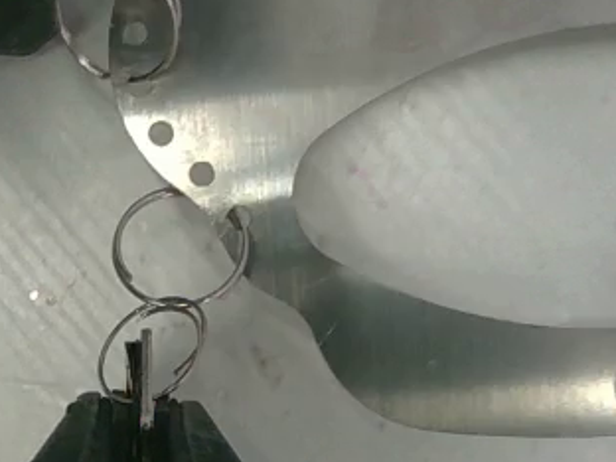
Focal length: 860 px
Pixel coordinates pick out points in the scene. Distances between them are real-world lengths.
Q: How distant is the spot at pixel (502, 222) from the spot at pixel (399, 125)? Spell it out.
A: Three centimetres
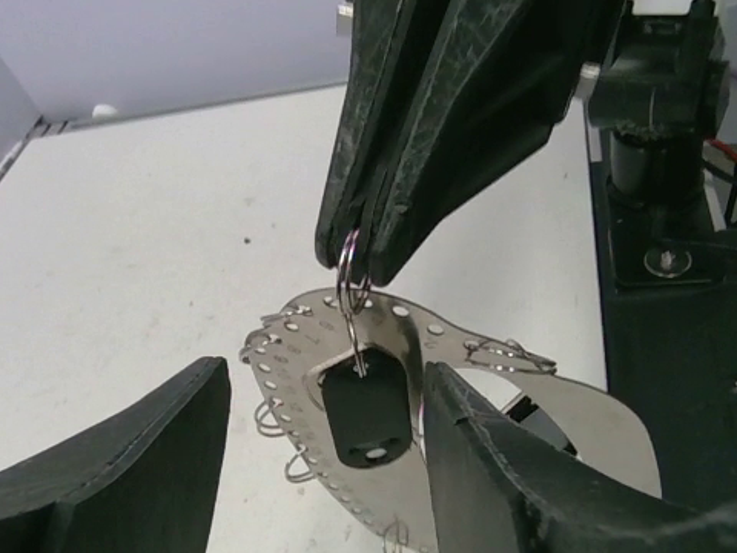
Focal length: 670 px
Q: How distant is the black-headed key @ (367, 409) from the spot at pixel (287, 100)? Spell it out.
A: Sixty-seven centimetres
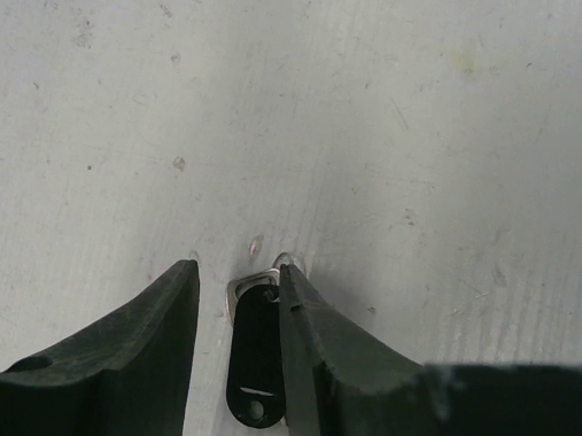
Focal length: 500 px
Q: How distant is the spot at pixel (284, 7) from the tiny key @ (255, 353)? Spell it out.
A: Thirteen centimetres
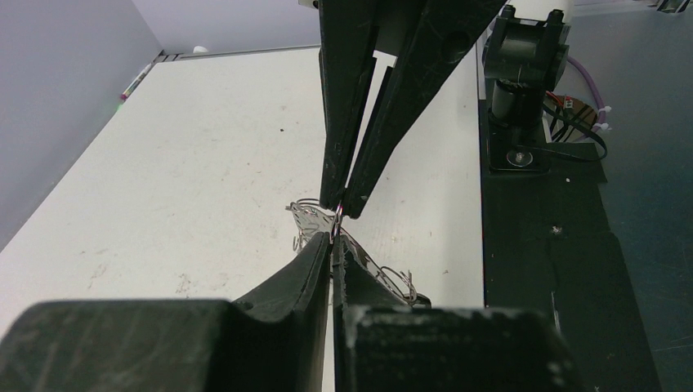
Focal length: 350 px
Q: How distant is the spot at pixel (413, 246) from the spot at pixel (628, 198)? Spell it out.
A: Twenty-four centimetres
